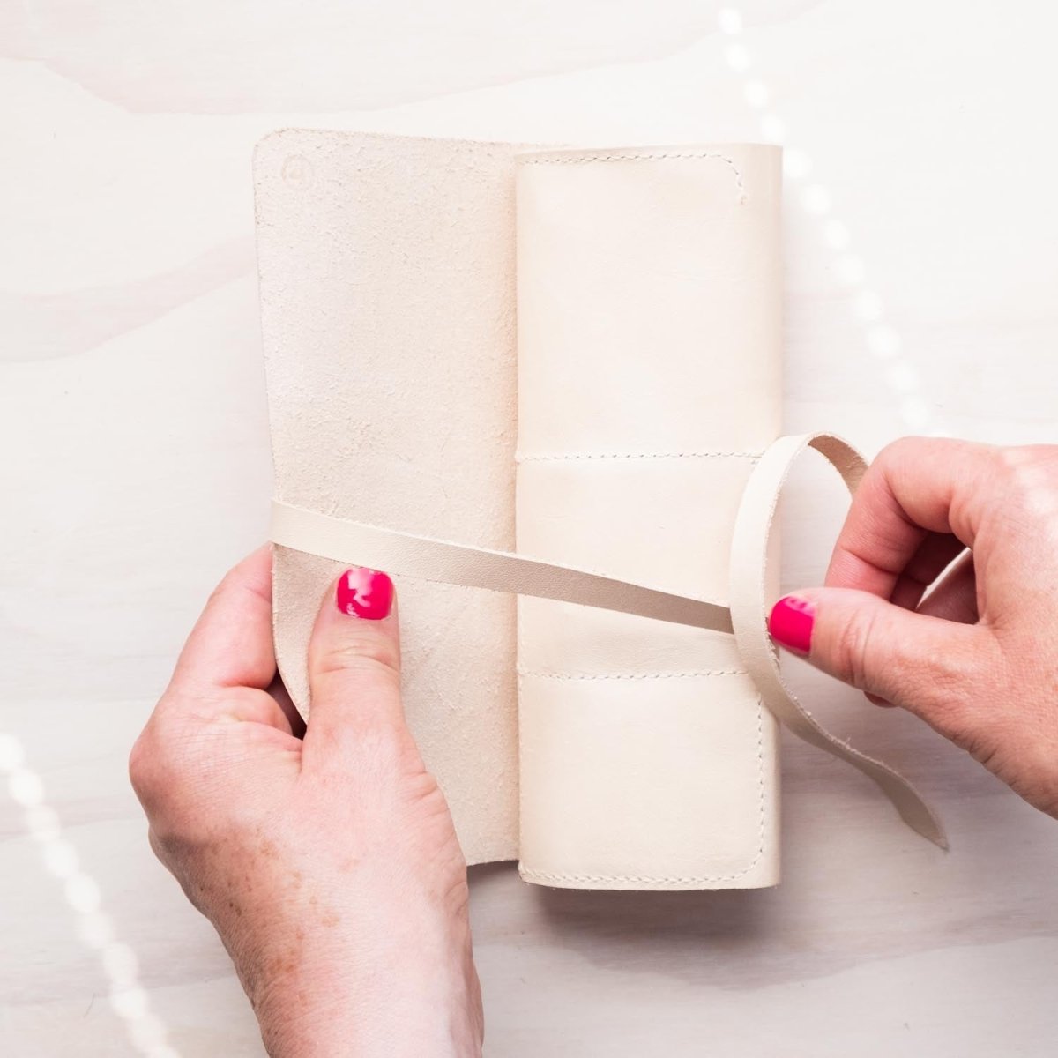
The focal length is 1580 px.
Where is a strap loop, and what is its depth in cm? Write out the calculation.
Location: (636, 598)
Edge pixels: (276, 502), (937, 820)
Span in pixels = sqrt((937 - 276)^2 + (820 - 502)^2) = 734 px
Actual span ≈ 19.2 cm
Depth = focal length * actual span / span in pixels = 1580 * 19.2 / 734 = 41.3 cm
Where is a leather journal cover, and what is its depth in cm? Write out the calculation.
Location: (561, 462)
Edge pixels: (434, 139), (682, 885)
Span in pixels = sqrt((682 - 434)^2 + (885 - 139)^2) = 786 px
Actual span ≈ 21.1 cm
Depth = focal length * actual span / span in pixels = 1580 * 21.1 / 786 = 42.4 cm
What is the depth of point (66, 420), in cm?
47.4
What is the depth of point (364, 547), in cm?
41.3
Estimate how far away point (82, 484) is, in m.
0.475
